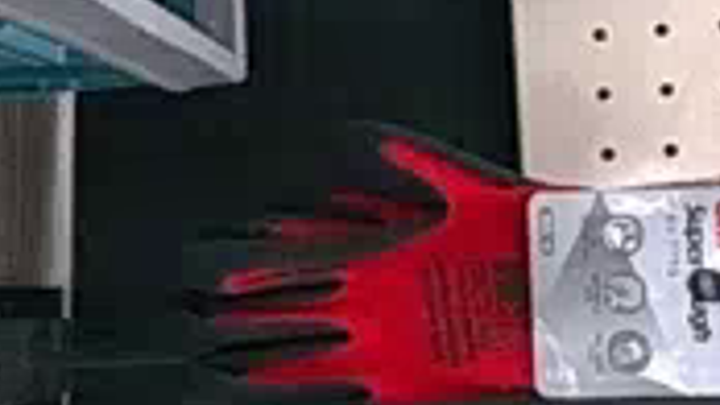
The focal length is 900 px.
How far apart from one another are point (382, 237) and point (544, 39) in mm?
149

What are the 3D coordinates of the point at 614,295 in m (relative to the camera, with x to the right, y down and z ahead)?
(0.091, 0.033, 0.327)

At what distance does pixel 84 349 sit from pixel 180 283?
0.208ft

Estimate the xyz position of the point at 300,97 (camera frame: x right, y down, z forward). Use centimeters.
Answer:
(-3.2, -5.7, 47.9)

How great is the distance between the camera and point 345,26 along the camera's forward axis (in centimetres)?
47.4

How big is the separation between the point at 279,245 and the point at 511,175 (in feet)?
0.302

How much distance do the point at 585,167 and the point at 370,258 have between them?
13.8cm

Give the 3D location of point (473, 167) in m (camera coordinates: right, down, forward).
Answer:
(0.043, -0.014, 0.344)

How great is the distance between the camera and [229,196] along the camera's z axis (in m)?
0.489

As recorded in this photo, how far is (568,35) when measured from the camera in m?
0.430

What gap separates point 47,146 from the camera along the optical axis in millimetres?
510

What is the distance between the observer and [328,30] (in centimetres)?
47.6

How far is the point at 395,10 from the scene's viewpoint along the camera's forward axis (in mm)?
467

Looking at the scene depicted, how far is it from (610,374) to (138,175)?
290mm

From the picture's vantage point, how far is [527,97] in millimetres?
433

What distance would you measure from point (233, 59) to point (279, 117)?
5.34 inches

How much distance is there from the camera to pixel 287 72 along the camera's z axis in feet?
1.580

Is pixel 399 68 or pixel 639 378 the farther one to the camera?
pixel 399 68

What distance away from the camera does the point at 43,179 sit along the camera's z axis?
0.505 metres

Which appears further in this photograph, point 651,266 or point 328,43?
point 328,43

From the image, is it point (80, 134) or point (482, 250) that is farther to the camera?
point (80, 134)
